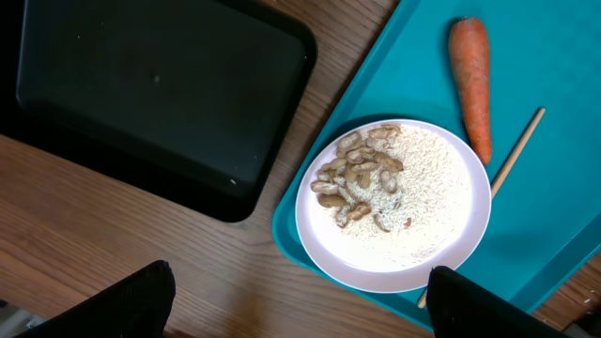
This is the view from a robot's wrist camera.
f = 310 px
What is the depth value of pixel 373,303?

36.0 centimeters

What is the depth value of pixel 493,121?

28.0 centimeters

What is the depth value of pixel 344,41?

26.7 centimeters

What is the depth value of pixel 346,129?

28.8 centimeters

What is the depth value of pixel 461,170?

28.7 centimeters

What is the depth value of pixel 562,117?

27.6 centimeters

